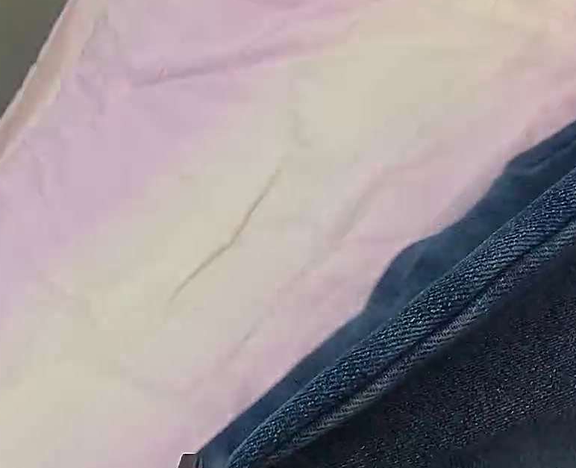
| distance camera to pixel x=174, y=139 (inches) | 22 |
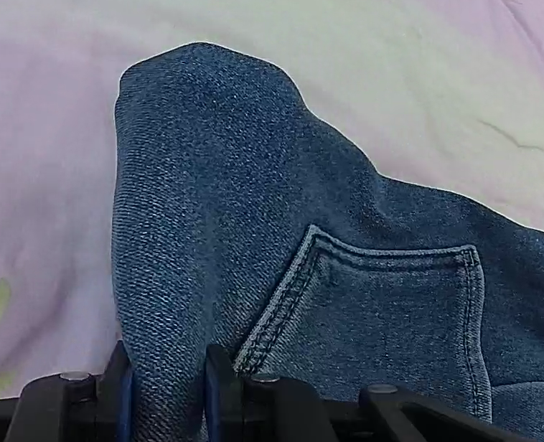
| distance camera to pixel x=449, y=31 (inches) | 21 |
